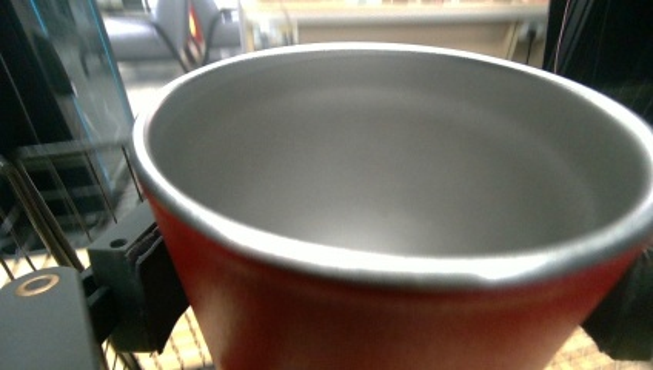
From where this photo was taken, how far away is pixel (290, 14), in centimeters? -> 125.5 centimeters
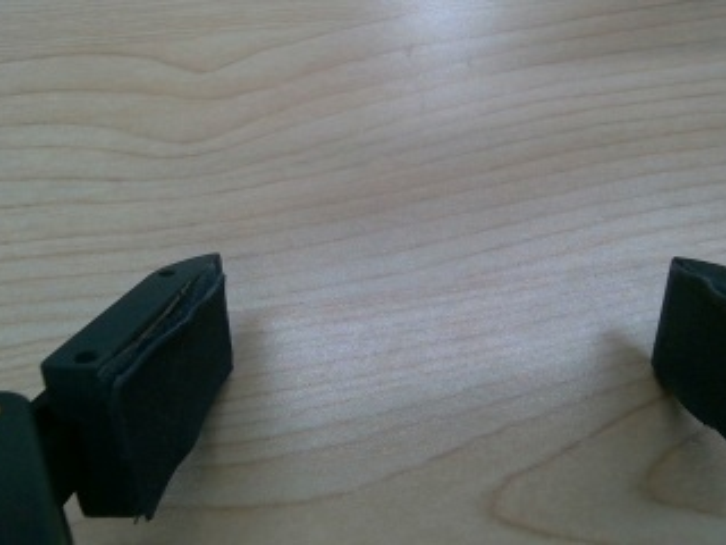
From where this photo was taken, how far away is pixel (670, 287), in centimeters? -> 8.2 centimeters
